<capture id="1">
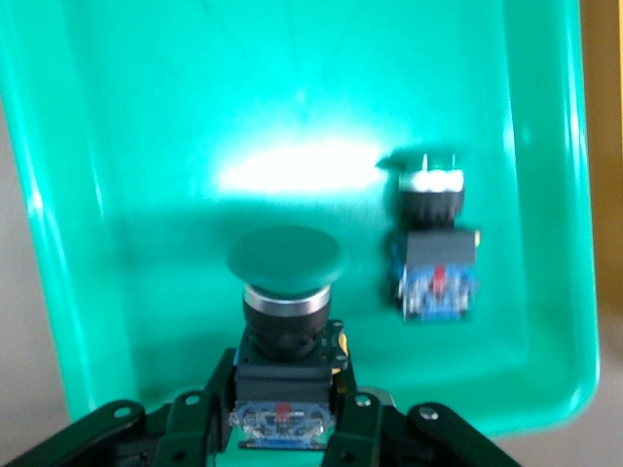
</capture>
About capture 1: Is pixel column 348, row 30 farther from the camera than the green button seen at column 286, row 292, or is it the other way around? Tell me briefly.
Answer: The farther one is pixel column 348, row 30.
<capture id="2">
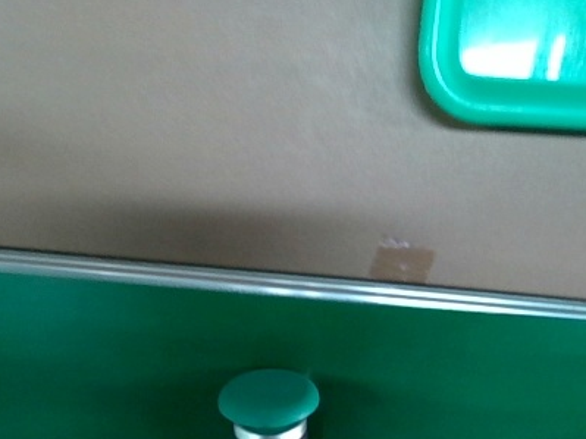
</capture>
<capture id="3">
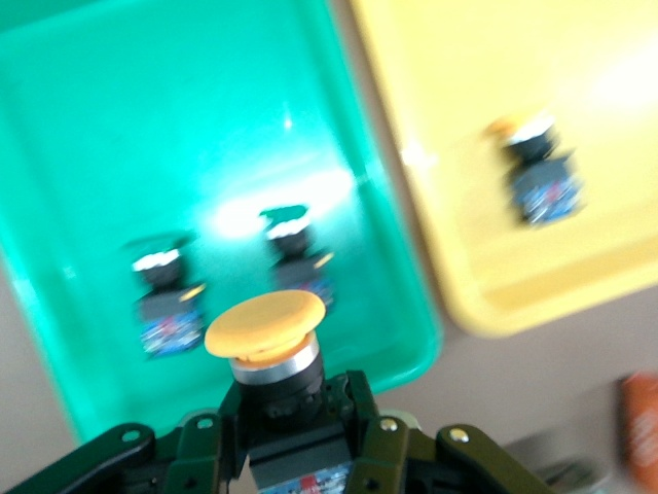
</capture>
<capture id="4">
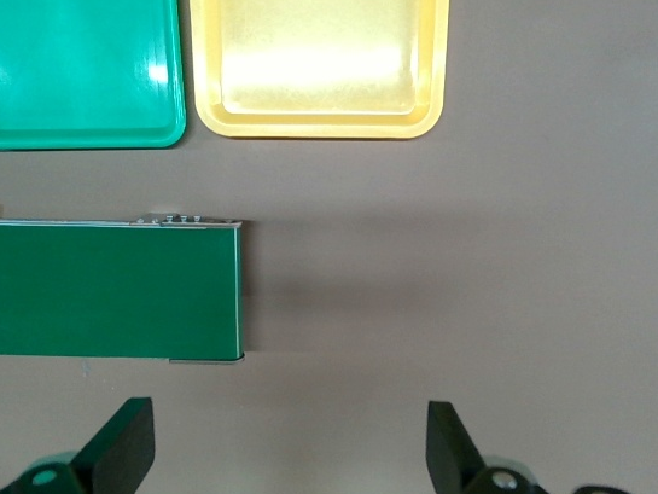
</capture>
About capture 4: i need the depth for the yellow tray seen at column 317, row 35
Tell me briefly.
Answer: Approximately 50.5 cm.
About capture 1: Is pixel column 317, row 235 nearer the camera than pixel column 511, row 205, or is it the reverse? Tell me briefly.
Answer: Pixel column 317, row 235 is nearer.
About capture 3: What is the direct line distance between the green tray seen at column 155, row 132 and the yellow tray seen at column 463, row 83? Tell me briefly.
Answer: The distance is about 22.3 cm.
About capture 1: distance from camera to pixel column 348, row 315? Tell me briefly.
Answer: The camera is 19.9 cm from pixel column 348, row 315.
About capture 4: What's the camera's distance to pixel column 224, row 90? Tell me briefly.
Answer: Close to 51.8 cm.
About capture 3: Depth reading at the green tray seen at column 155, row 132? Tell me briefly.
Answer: It's 28.0 cm away.
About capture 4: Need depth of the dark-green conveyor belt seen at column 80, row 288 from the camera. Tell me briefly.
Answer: The depth is 49.8 cm.
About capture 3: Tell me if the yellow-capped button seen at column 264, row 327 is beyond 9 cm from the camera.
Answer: yes
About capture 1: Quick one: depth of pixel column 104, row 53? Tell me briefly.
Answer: I'd estimate 18.2 cm.
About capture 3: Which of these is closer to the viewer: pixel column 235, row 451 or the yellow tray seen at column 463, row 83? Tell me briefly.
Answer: I'd say pixel column 235, row 451.
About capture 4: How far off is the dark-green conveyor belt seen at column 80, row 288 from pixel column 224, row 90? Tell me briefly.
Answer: Around 26.8 cm, point to point.
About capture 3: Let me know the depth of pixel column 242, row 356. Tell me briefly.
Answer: It's 12.9 cm away.
